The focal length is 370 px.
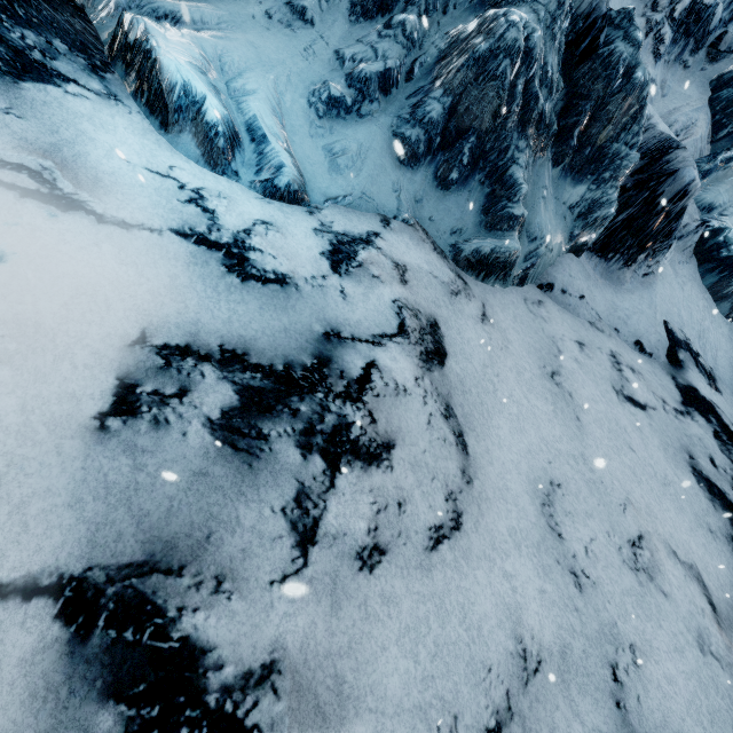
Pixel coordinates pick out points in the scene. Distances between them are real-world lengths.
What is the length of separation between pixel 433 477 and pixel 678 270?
44.0 ft

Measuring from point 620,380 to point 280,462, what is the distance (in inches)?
310

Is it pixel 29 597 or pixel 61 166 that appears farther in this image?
pixel 61 166

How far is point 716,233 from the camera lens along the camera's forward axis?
12133 mm

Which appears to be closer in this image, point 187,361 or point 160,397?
point 160,397

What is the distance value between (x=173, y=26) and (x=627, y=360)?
10933 mm

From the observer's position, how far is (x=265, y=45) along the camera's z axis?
20.3 ft

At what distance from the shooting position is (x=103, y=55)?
5.25 meters

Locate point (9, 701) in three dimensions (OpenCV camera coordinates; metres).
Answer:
(-1.98, 1.85, 2.03)

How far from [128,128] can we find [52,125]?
2.75 feet

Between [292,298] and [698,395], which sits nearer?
[292,298]

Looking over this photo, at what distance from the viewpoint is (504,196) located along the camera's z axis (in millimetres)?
7250

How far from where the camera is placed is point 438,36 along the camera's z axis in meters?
7.08

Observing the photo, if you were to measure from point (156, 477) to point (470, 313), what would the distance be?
5.28 m

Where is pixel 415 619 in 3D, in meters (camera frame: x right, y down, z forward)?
(0.42, 2.17, 3.14)

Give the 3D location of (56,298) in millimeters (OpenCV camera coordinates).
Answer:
(-2838, -624, 3357)

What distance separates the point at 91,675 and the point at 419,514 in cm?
264

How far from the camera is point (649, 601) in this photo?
4723 millimetres

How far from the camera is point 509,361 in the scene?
637 centimetres

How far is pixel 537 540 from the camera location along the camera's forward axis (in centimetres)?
444

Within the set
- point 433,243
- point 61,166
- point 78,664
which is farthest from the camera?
point 433,243

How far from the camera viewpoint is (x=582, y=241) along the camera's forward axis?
9.14 meters

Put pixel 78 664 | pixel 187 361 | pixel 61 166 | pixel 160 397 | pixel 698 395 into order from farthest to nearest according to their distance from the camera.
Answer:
pixel 698 395, pixel 61 166, pixel 187 361, pixel 160 397, pixel 78 664
